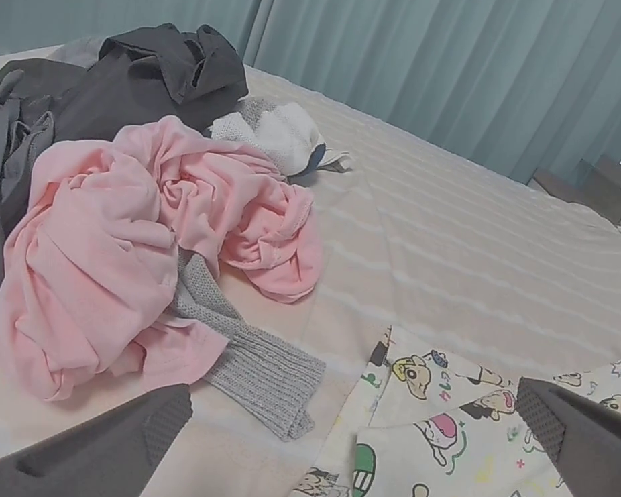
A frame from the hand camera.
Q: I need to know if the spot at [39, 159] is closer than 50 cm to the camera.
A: yep
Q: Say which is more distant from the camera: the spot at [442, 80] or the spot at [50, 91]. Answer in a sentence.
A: I think the spot at [442, 80].
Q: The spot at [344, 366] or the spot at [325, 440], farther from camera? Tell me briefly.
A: the spot at [344, 366]
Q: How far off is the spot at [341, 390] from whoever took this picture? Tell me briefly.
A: About 25.2 cm.
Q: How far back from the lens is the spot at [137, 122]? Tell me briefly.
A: 24.2 cm.
